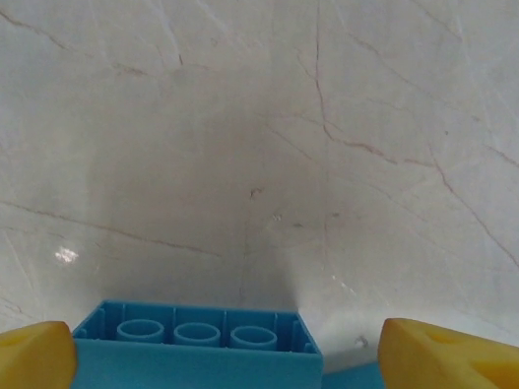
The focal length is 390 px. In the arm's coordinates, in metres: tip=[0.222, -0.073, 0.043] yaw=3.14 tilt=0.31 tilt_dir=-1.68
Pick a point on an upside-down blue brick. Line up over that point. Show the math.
Upside-down blue brick: pixel (197, 376)
Going straight down, the gripper lands at: (220, 294)
Offset right in the image ≈ -0.007 m
Offset up in the image ≈ -0.009 m
Image right, in the arm's axes = (cos(yaw), sin(yaw)) = (cos(3.14), sin(3.14)) = (-1.000, 0.002)
Image up, in the arm's axes = (-sin(yaw), cos(yaw)) = (-0.002, -1.000)
Move = offset right · image right + offset up · image up = -0.007 · (-1.000, 0.002) + (-0.009) · (-0.002, -1.000) = (0.007, 0.009) m
Target = tip + move = (0.222, -0.073) + (0.007, 0.009) = (0.229, -0.064) m
Distance to move = √(0.007² + 0.009²) = 0.011 m
Lined up before moving (within 0.02 m)? 0.011 < 0.02, so yes
